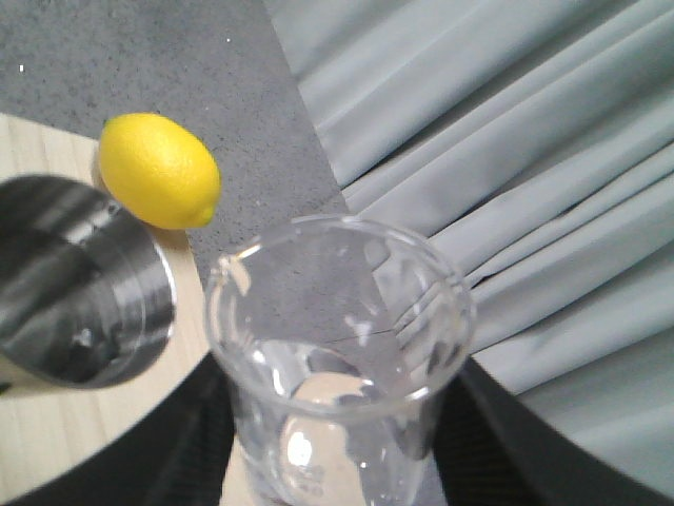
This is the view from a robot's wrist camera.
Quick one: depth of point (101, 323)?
132 millimeters
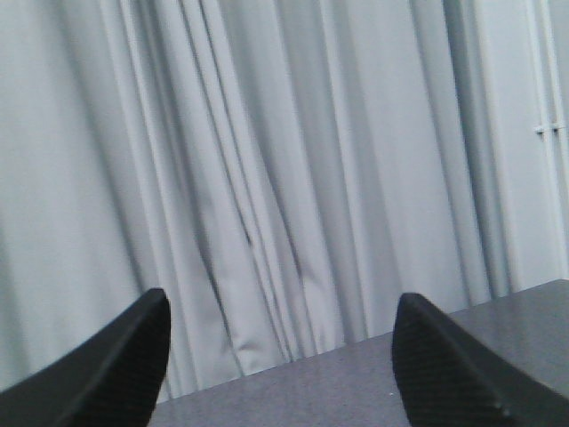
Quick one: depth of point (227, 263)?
759 millimeters
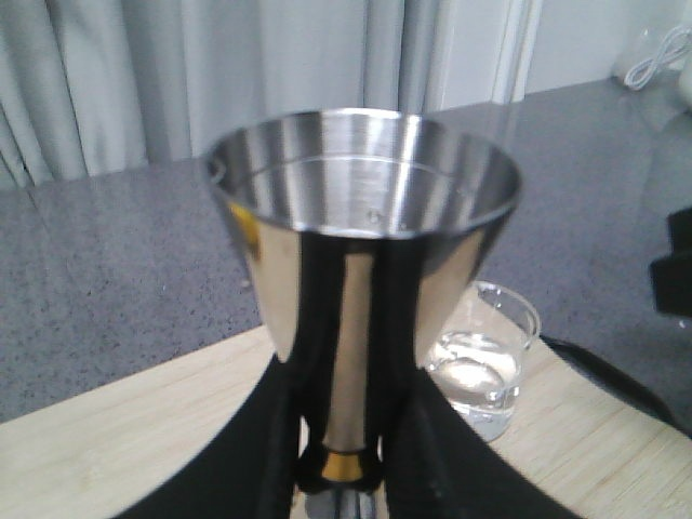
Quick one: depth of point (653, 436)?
266 millimeters
